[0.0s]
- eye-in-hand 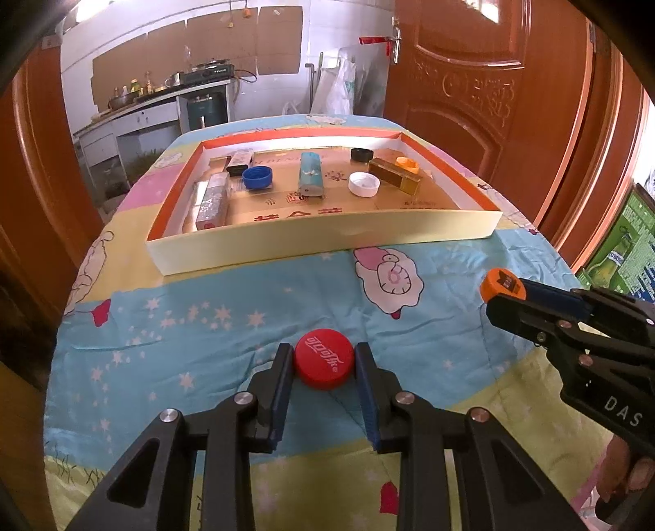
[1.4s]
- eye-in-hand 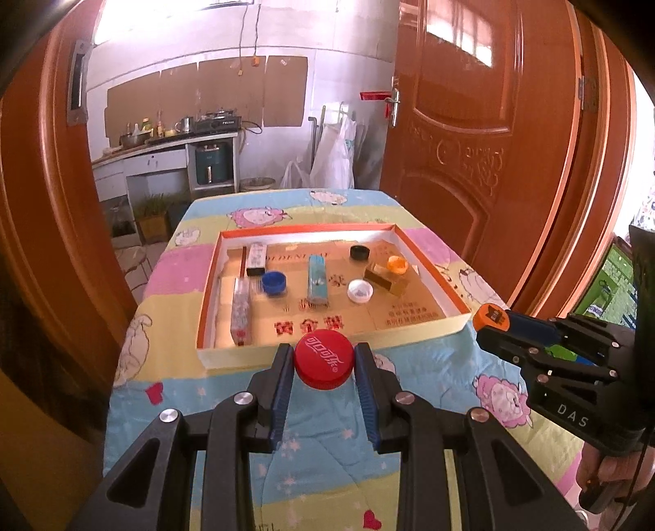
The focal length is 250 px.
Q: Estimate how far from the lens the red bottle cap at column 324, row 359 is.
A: Maybe 115 millimeters.
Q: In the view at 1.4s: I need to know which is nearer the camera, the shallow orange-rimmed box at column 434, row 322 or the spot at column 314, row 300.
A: The shallow orange-rimmed box at column 434, row 322.
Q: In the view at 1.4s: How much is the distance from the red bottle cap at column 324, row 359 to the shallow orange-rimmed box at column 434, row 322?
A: Approximately 176 millimeters.
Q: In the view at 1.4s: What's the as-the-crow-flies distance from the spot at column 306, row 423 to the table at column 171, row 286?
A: They're about 255 millimeters apart.
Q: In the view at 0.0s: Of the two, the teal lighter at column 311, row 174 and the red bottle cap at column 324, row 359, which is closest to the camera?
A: The red bottle cap is closest.
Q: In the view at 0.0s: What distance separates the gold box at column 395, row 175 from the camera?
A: 243 millimeters or so.
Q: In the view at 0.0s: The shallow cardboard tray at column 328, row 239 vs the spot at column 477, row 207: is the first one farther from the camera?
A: No.
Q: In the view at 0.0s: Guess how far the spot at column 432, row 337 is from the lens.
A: The spot at column 432, row 337 sits about 139 millimeters away.
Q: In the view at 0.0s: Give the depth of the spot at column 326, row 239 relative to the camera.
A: About 172 millimeters from the camera.
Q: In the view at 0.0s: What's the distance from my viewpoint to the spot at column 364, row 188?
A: 224 millimeters or so.
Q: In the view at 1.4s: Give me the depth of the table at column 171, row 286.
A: Roughly 303 millimeters from the viewpoint.
